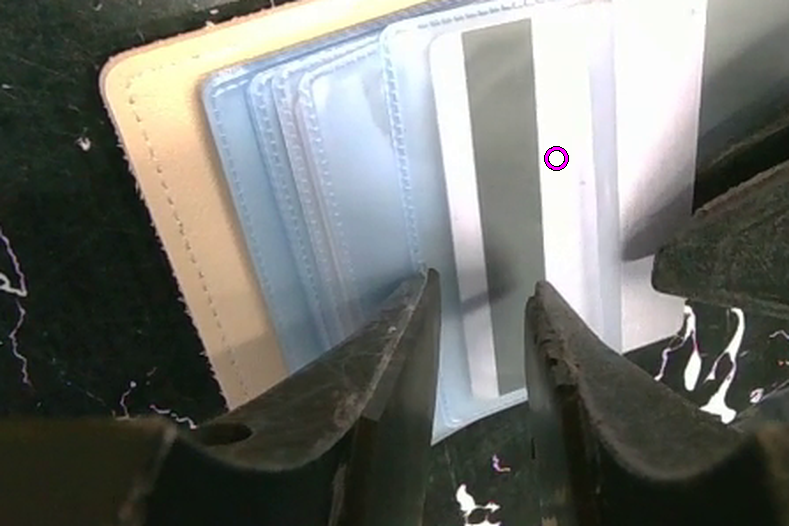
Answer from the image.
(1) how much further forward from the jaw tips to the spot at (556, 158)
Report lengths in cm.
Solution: 2.1 cm
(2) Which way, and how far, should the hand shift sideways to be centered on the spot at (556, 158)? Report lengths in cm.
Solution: 1.6 cm to the right
